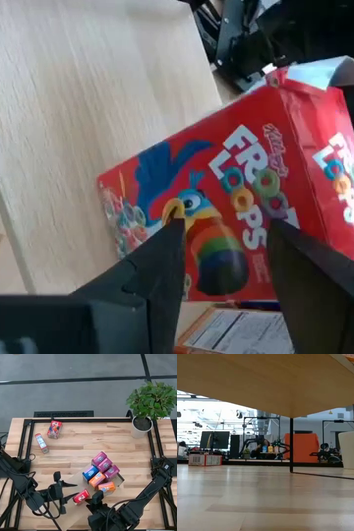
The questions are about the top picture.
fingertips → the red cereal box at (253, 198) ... 0.6 in
